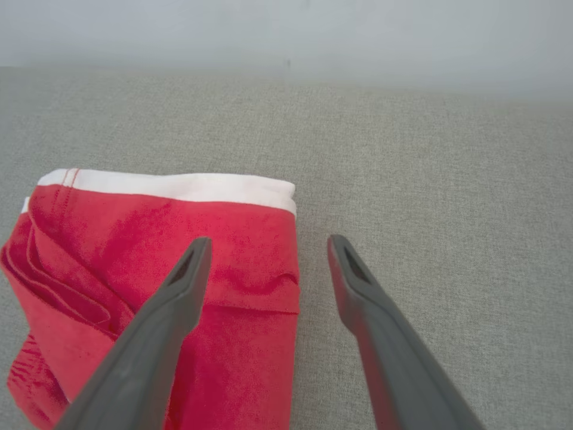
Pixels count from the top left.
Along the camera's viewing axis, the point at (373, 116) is 26.2 centimeters out.
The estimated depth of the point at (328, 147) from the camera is 24.5 centimeters.
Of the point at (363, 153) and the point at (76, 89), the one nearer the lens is the point at (363, 153).
